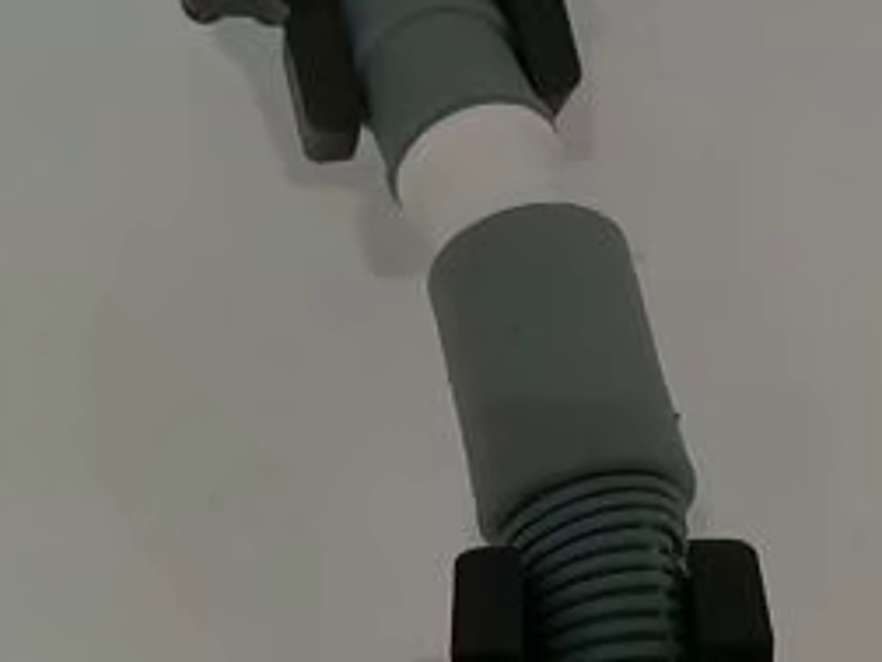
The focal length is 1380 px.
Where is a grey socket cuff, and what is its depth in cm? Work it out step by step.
Position in the image: (533, 292)
Endpoints: (454, 385), (652, 342)
Size in pixels = √((652 - 454)² + (385 - 342)²) = 203 px
True size ≈ 2.7 cm
Distance from the camera = focal length × true size / size in pixels = 1380 × 2.7 / 203 = 18.4 cm
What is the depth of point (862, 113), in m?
0.423
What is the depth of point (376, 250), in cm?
35.7
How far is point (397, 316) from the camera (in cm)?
34.7
